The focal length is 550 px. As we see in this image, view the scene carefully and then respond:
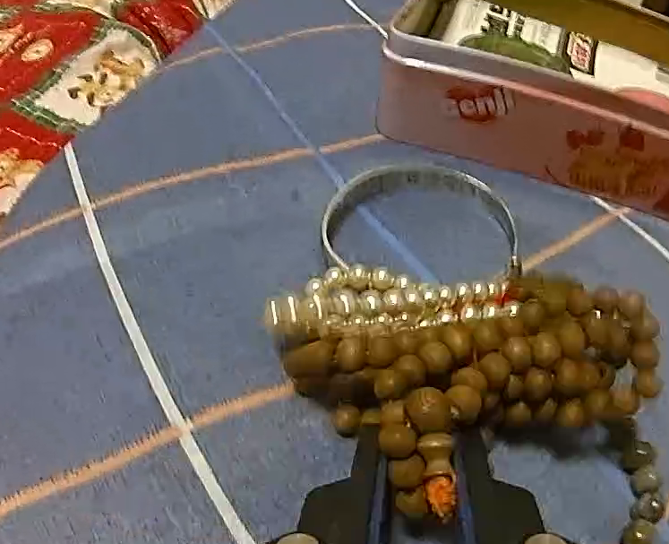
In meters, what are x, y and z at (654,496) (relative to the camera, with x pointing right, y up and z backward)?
(0.083, -0.060, -0.119)

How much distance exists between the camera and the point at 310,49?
0.875ft

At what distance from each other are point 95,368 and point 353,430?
7.0 cm

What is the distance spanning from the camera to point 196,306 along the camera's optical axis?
15.4 centimetres

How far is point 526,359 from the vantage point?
117mm

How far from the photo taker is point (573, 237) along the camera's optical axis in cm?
19.1

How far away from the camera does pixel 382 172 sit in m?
0.208

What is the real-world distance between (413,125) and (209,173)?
0.085m

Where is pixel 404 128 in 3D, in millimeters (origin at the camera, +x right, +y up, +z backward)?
(28, 60, -222)

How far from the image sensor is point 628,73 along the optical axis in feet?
0.945

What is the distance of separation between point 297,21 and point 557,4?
157mm

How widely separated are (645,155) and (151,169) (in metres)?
0.188

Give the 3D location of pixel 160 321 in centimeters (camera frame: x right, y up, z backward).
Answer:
(-4.9, -1.3, -14.8)

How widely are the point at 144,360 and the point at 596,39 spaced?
0.312m

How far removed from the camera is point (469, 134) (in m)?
0.213

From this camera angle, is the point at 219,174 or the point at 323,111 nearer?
the point at 219,174

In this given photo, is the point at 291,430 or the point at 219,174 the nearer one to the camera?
the point at 291,430

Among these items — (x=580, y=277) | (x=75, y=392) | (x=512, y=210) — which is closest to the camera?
(x=75, y=392)

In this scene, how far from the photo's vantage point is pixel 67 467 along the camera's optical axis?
0.115 metres

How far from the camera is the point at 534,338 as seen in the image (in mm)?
120

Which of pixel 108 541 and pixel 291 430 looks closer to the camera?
pixel 108 541

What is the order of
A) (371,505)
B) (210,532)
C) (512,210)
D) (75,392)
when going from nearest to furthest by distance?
(371,505) → (210,532) → (75,392) → (512,210)

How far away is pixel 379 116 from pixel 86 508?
0.184 meters
